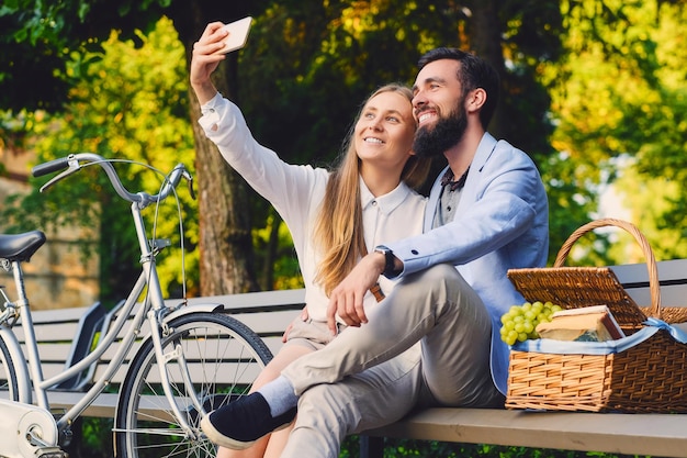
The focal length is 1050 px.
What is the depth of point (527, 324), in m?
2.98
